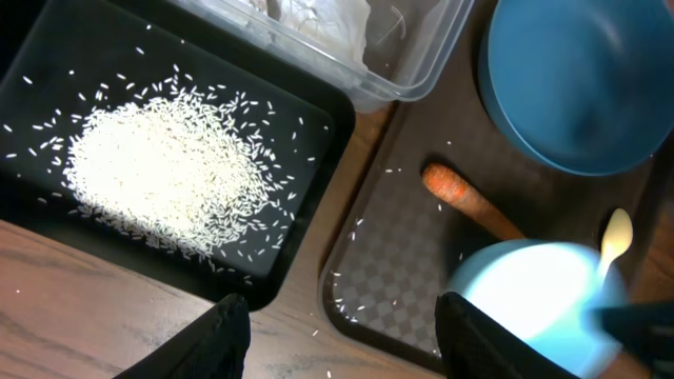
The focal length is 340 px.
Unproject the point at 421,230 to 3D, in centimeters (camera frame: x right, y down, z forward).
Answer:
(7.8, 3.7, 32.2)

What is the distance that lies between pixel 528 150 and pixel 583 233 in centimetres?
13.2

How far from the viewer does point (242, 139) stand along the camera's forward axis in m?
0.294

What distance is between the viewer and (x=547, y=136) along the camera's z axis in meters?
0.344

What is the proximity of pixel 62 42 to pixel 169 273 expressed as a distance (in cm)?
20.3

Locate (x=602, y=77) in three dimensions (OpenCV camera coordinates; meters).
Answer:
(0.276, -0.118, 0.355)

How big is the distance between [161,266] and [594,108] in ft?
1.453

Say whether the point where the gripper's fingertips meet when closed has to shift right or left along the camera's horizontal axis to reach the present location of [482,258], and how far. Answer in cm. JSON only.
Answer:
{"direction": "right", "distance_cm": 11.9}

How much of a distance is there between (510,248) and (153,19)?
34.2cm

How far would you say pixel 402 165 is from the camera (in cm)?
31.9

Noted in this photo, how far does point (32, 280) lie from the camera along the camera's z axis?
268 millimetres

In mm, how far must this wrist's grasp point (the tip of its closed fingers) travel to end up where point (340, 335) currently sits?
224

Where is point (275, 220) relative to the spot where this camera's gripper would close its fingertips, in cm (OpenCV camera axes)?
(-5.5, -0.7, 20.2)

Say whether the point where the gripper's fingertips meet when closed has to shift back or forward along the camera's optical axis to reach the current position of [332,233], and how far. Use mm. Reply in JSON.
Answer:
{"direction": "forward", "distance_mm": 214}

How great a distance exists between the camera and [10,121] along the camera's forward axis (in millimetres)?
263

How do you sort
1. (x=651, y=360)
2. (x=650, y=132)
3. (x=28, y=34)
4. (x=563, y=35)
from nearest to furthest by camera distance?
(x=651, y=360), (x=28, y=34), (x=650, y=132), (x=563, y=35)

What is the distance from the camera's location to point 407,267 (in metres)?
0.319

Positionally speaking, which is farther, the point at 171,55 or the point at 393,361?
the point at 393,361

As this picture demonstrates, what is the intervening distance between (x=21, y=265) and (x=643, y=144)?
54.4 centimetres

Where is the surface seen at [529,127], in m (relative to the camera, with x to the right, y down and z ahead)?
(0.190, -0.063, 0.341)

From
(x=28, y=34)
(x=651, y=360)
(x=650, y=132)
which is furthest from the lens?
(x=650, y=132)

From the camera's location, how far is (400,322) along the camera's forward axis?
1.044ft

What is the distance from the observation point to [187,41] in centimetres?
28.6

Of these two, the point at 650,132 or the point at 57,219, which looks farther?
the point at 650,132

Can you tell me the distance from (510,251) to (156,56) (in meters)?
0.326

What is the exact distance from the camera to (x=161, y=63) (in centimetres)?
28.3
